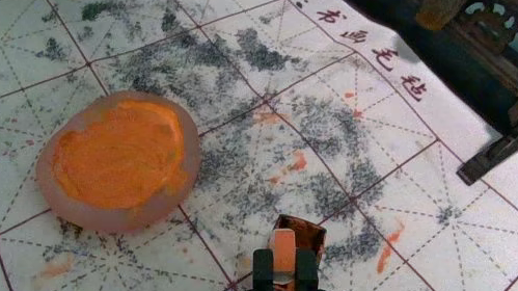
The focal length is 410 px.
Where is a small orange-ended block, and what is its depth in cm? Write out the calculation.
Pixel: (283, 244)
Edge pixels: (282, 229), (282, 280)
Size in pixels = 280 − 229 = 51 px
Real size ≈ 1.9 cm
Depth = focal length × real size ÷ size in pixels = 410 × 1.9 ÷ 51 = 15.3 cm
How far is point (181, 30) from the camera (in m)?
0.353
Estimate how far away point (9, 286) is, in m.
0.218
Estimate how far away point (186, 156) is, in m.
0.263
